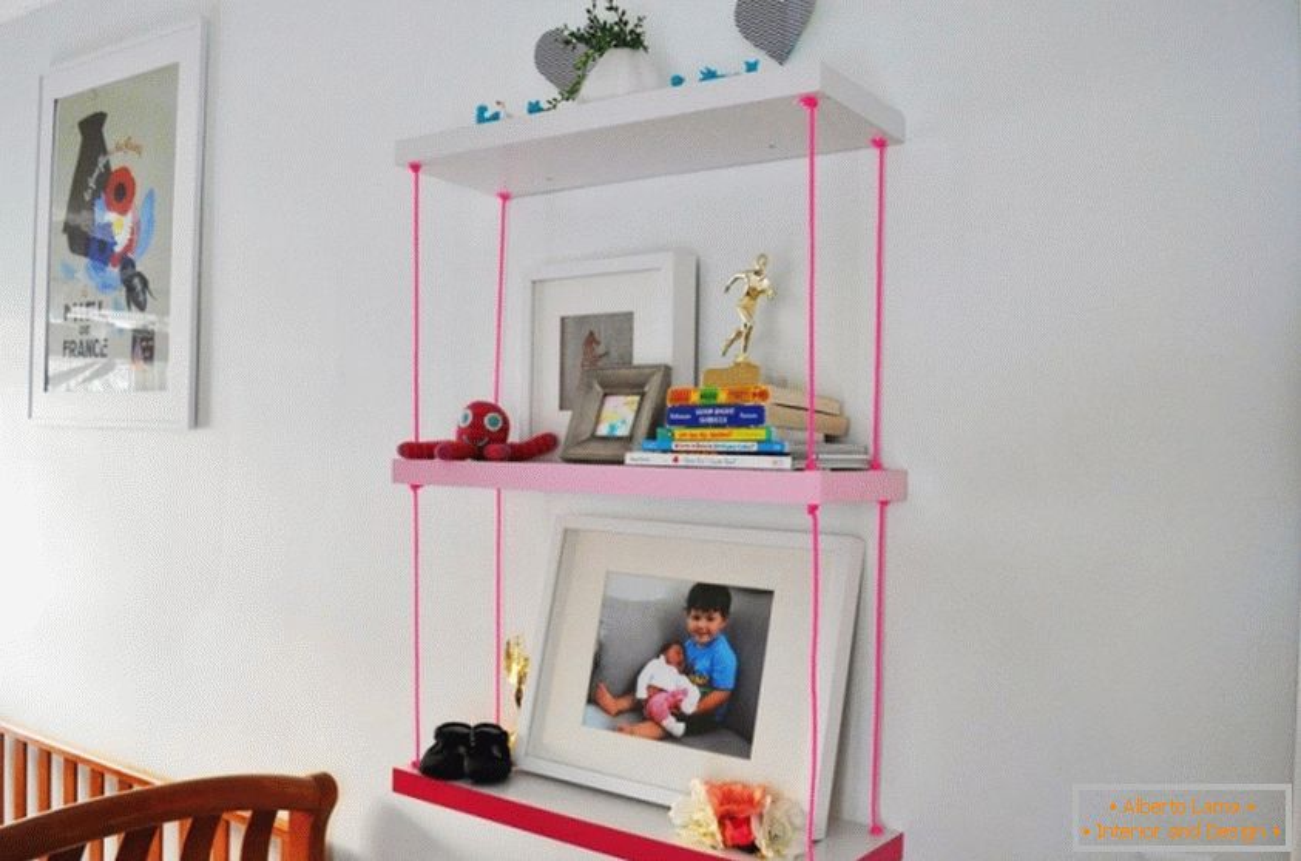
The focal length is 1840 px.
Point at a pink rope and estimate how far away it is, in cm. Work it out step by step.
Position in the image: (881, 508)
Endpoints: (875, 829), (881, 138)
Apparent span = sqrt((881 - 875)^2 + (829 - 138)^2) = 691 px
Real span ≈ 98.9 cm
Distance = focal length * real span / apparent span = 1840 * 98.9 / 691 = 263.4 cm
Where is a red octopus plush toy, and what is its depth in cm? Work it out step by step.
Position in the image: (480, 438)
Endpoints: (398, 446), (554, 434)
Apparent span = sqrt((554 - 398)^2 + (446 - 434)^2) = 156 px
Real span ≈ 24.6 cm
Distance = focal length * real span / apparent span = 1840 * 24.6 / 156 = 290.2 cm
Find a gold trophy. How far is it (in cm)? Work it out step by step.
Position in the image: (744, 329)
Endpoints: (729, 384), (761, 255)
Apparent span = sqrt((761 - 729)^2 + (384 - 255)^2) = 133 px
Real span ≈ 19.7 cm
Distance = focal length * real span / apparent span = 1840 * 19.7 / 133 = 272.5 cm
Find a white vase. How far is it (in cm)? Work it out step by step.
Position in the image: (619, 74)
Endpoints: (579, 88), (653, 62)
Apparent span = sqrt((653 - 579)^2 + (88 - 62)^2) = 78 px
Real span ≈ 11.6 cm
Distance = focal length * real span / apparent span = 1840 * 11.6 / 78 = 273.6 cm
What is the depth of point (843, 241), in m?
2.705
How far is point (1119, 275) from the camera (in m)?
2.478
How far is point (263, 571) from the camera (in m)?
3.508
